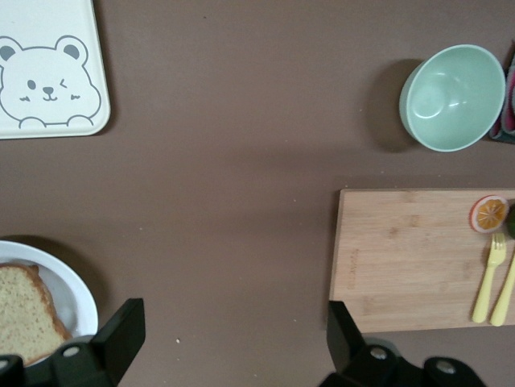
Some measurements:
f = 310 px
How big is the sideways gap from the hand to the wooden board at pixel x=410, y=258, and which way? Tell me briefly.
Probably 24 centimeters right.
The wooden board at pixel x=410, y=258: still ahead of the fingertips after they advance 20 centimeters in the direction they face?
yes
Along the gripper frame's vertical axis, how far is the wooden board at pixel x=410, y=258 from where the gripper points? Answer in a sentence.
The gripper should go 7 centimeters down.
